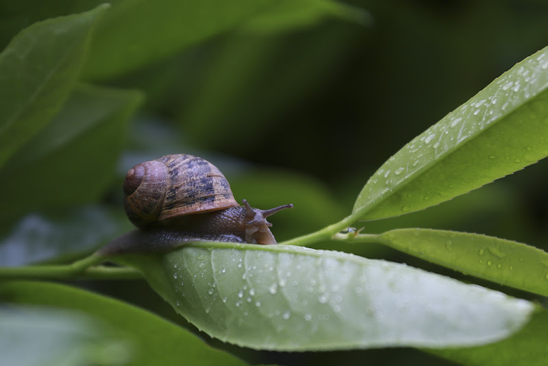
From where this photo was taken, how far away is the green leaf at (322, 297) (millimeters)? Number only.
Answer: 214
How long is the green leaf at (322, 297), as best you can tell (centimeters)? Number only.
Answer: 10.8
